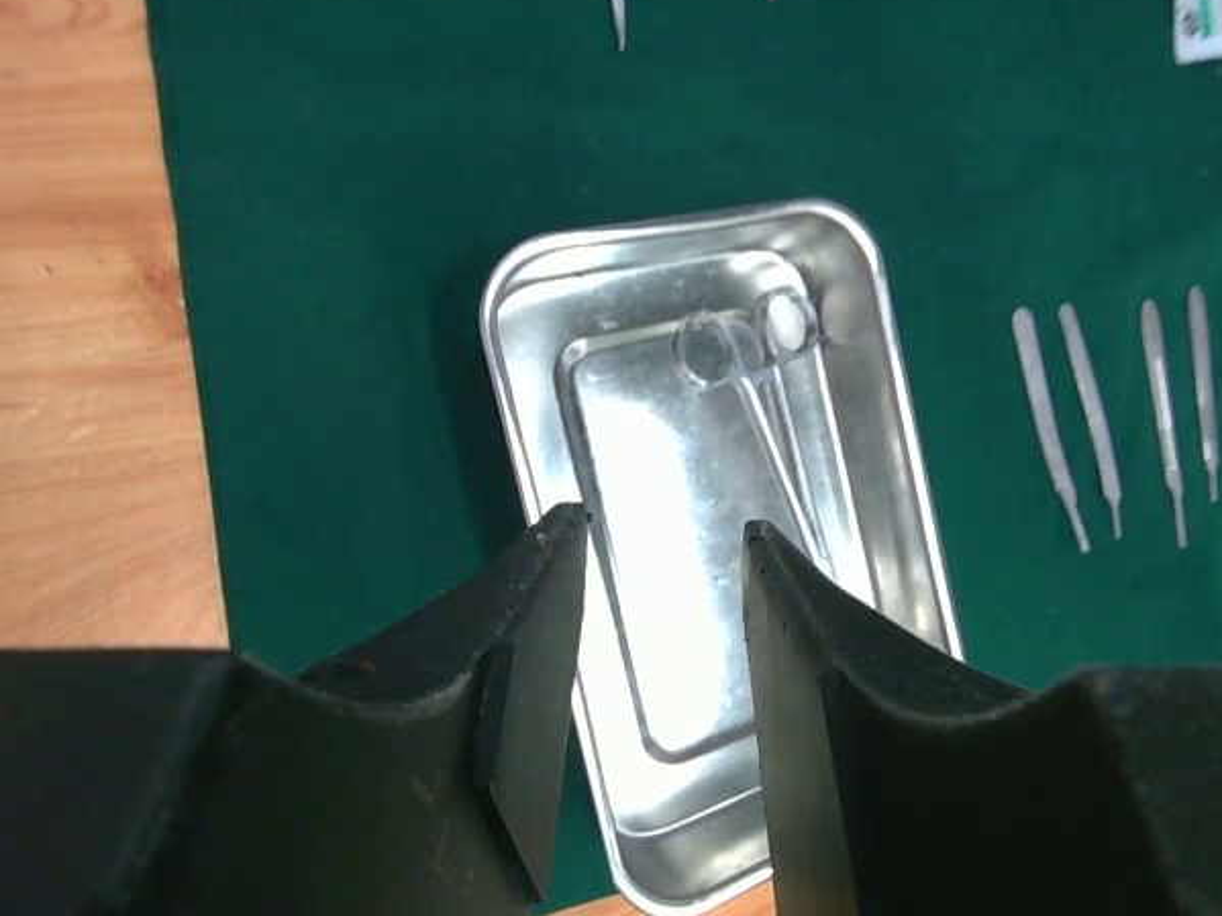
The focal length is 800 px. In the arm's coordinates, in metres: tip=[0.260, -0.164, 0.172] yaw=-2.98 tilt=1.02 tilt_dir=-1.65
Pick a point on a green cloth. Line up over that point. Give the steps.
Green cloth: at (392, 109)
Spot straight below the gripper: (510, 519)
Error right in the image ≈ -0.051 m
Error up in the image ≈ 0.148 m
Image right, in the arm's axes = (cos(yaw), sin(yaw)) = (cos(-2.98), sin(-2.98)) = (-0.987, -0.161)
Image up, in the arm's axes = (-sin(yaw), cos(yaw)) = (0.161, -0.987)
Move = error right · image right + error up · image up = -0.051 · (-0.987, -0.161) + 0.148 · (0.161, -0.987) = (0.074, -0.138) m
New position = tip + move = (0.260, -0.164) + (0.074, -0.138) = (0.334, -0.302) m
Length of the move = √(0.074² + (-0.138)²) = 0.157 m
Lined up before moving (within 0.02 m)? 0.157 ≥ 0.02, so no
